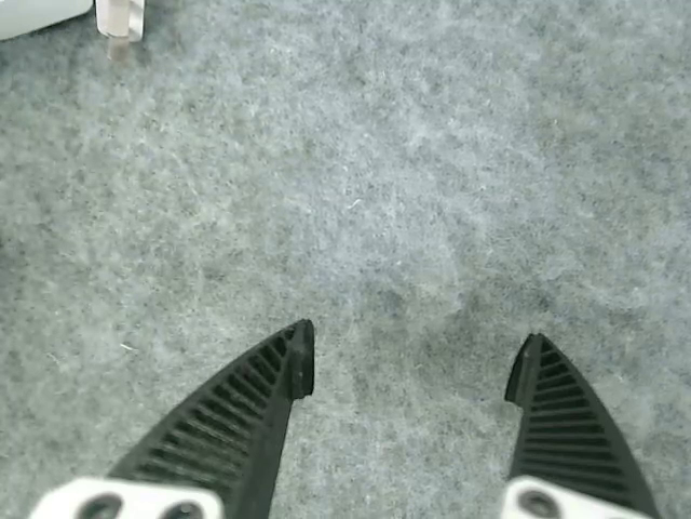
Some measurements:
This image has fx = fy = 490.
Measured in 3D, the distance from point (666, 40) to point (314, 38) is 14 cm.
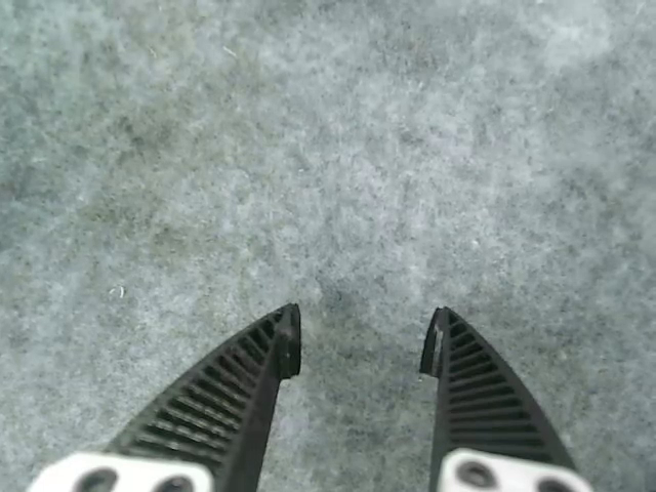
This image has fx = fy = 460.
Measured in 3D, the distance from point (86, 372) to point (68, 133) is 7 cm.
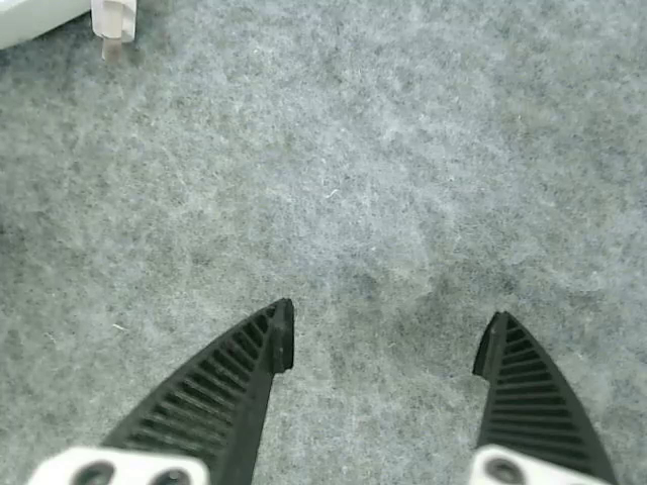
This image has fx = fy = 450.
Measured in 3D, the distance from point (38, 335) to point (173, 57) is 12 cm.
